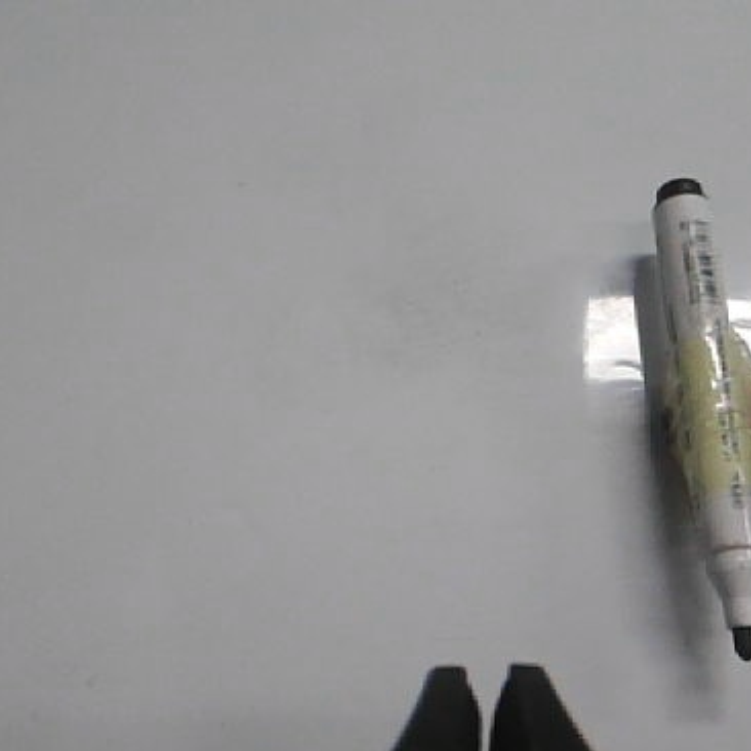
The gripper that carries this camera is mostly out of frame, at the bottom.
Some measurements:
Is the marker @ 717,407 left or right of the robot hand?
right

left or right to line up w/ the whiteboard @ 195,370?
left

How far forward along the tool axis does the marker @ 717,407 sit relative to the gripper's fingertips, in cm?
about 14.2 centimetres

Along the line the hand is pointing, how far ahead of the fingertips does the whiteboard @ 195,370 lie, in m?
about 0.177 metres

